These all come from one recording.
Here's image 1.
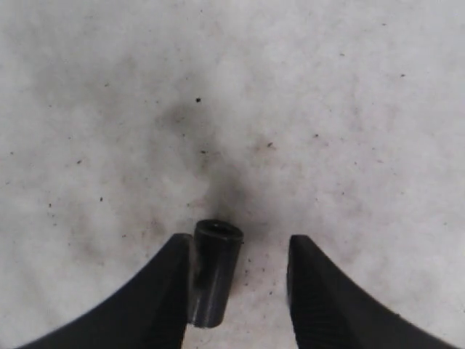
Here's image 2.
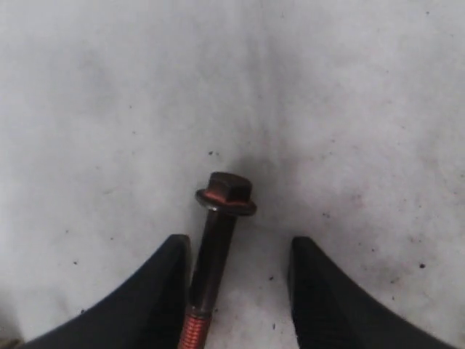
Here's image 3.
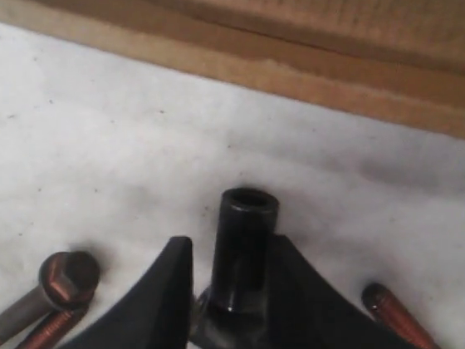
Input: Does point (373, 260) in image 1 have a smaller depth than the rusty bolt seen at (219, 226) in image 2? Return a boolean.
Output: False
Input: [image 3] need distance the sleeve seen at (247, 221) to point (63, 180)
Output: Approx. 6.4 centimetres
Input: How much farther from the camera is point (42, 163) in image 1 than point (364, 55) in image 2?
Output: 2.3 centimetres
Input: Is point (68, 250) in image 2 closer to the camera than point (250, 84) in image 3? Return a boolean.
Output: False
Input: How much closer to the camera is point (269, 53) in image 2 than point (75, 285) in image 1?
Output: 2.5 centimetres
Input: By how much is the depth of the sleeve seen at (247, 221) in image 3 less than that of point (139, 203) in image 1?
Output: 2.5 centimetres
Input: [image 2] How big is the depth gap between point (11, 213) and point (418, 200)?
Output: Approx. 2.6 centimetres
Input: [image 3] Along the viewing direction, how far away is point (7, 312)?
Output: Approx. 14.0 centimetres
